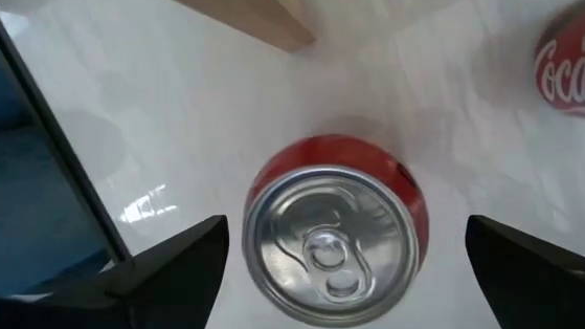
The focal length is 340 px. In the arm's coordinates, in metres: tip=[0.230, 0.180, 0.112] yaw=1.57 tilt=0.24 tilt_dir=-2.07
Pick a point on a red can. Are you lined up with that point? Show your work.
Red can: pixel (337, 243)
Spot straight below the gripper: (353, 231)
Gap right in the picture ≈ -0.003 m
Gap up in the picture ≈ 0.003 m
Picture right, in the arm's axes = (cos(yaw), sin(yaw)) = (cos(1.57), sin(1.57)) = (0.001, 1.000)
Picture up, in the arm's axes = (-sin(yaw), cos(yaw)) = (-1.000, 0.001)
Move = gap right × picture right + gap up × picture up = -0.003 × (0.001, 1.000) + 0.003 × (-1.000, 0.001) = (-0.003, -0.003) m
Goal = tip + move = (0.230, 0.180) + (-0.003, -0.003) = (0.227, 0.177) m
Length of the move = √((-0.003)² + (-0.003)²) = 0.004 m
Lined up (within 0.02 m)? 0.004 < 0.02, so yes
